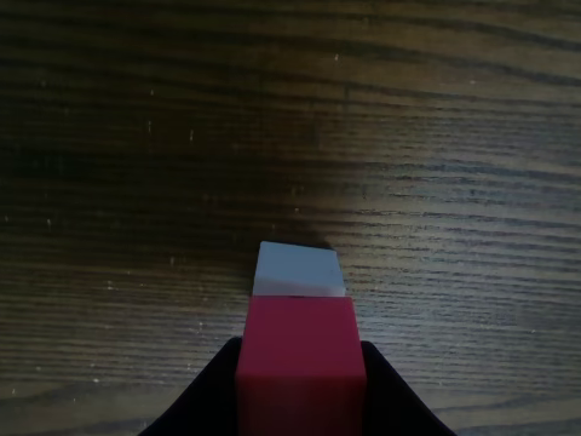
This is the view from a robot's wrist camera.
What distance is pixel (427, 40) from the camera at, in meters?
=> Roughly 0.115 meters from the viewpoint.
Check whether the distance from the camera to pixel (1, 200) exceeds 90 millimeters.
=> yes
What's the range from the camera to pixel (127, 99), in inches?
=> About 4.7 inches.
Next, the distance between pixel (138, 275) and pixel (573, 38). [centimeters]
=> The distance is about 15.7 centimeters.
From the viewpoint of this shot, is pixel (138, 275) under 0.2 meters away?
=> yes
